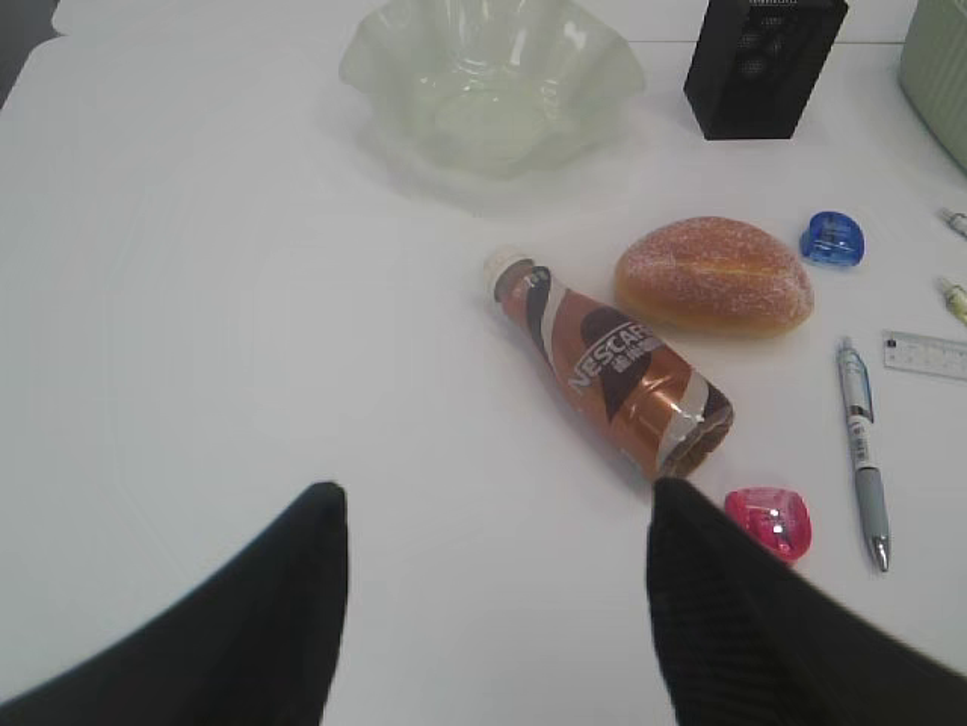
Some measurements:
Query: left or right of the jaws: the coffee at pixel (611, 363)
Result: Right, that's it.
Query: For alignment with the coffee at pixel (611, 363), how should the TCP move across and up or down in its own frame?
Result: It's 61 millimetres right and 75 millimetres down in the gripper's frame.
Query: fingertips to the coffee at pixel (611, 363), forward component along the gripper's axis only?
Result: About 248 millimetres.
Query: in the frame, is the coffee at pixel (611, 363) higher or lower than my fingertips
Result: The coffee at pixel (611, 363) is higher in the frame.
